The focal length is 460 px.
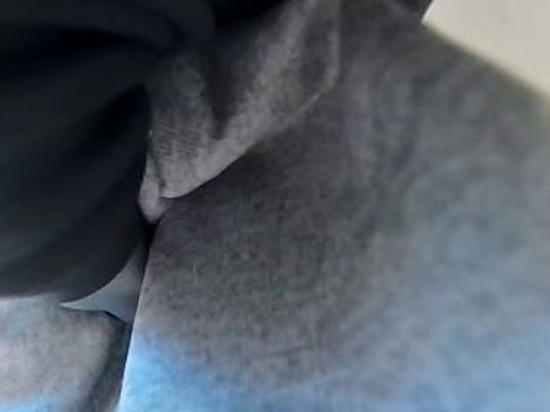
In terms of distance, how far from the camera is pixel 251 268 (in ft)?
0.312

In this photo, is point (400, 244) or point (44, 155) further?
point (400, 244)

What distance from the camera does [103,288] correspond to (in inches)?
3.68

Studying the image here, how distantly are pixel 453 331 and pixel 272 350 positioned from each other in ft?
0.106

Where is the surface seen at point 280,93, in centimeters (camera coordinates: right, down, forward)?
(0.1, -2.2, 9.3)

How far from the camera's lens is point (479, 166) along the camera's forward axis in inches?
3.44

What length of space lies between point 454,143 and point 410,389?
4.4cm

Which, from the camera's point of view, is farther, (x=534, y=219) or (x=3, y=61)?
(x=534, y=219)

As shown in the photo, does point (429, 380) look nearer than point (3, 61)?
No

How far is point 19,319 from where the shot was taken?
3.98 inches

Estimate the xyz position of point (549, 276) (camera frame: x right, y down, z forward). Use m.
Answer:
(0.043, 0.011, 0.080)

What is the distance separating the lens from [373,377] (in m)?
0.086

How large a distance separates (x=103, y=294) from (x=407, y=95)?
73 millimetres

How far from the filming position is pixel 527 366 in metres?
0.078

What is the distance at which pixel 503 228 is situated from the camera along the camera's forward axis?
84 millimetres

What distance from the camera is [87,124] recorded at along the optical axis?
74 mm

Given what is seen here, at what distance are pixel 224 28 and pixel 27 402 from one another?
0.093 meters

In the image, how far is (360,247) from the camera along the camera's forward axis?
0.304 feet

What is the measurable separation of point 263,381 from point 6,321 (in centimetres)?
6.0

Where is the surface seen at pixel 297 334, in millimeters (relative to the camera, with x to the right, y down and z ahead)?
(4, 25, 92)

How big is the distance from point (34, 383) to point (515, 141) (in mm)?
110
